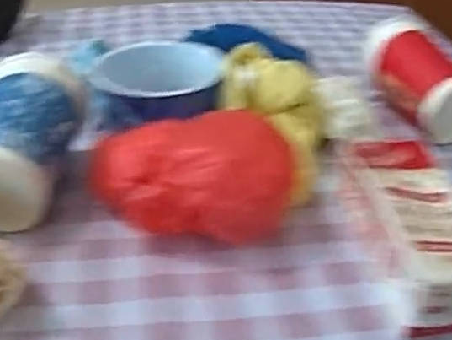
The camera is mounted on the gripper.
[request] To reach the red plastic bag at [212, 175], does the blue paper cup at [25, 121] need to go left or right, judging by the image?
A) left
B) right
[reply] B)
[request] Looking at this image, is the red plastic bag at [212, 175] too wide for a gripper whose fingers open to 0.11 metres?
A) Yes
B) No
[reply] B)
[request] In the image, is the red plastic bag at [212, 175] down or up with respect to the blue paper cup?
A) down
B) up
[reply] A)
